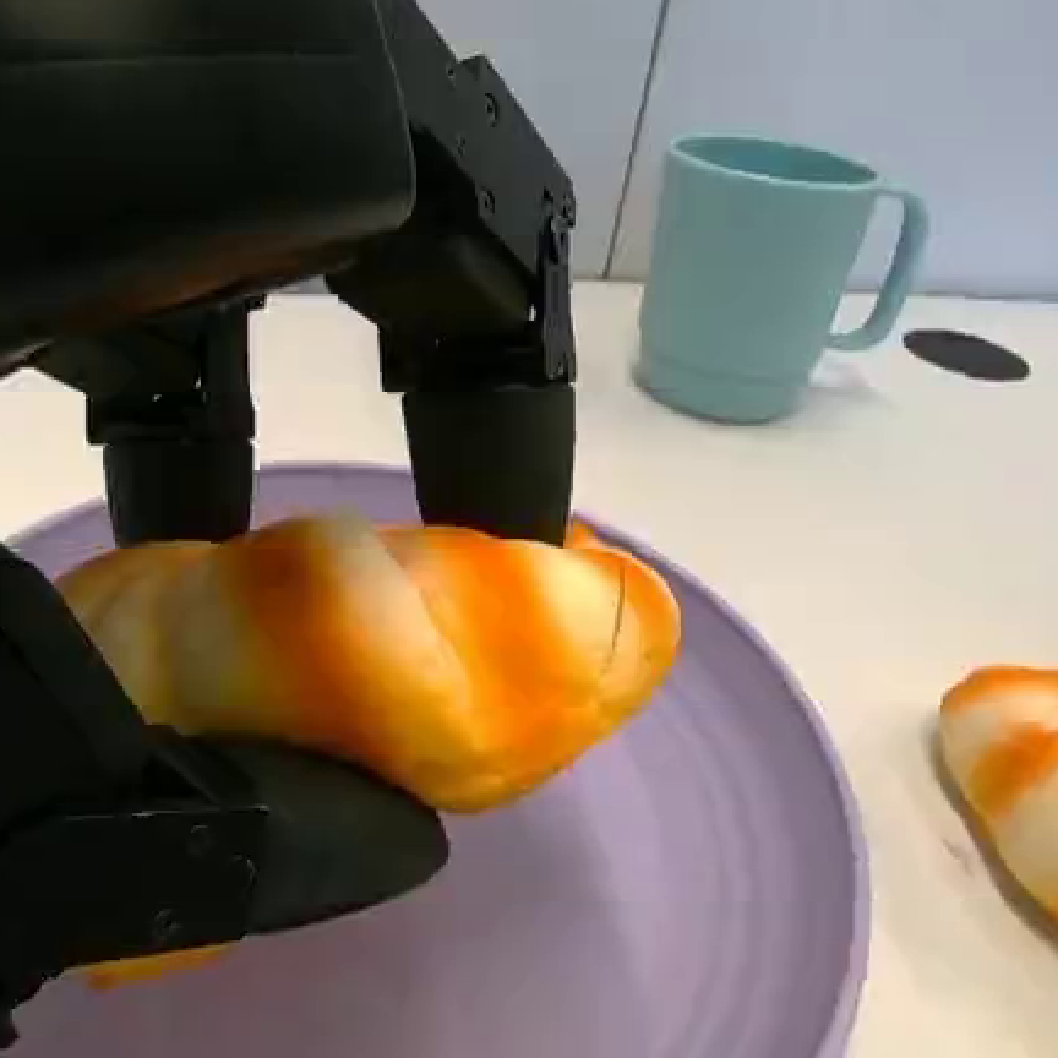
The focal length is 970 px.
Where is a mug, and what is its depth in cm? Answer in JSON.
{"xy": [762, 224], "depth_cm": 32.2}
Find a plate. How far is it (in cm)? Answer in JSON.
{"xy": [664, 904], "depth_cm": 18.5}
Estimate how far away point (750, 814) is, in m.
0.20
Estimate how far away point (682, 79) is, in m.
0.44
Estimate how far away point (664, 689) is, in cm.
22.7
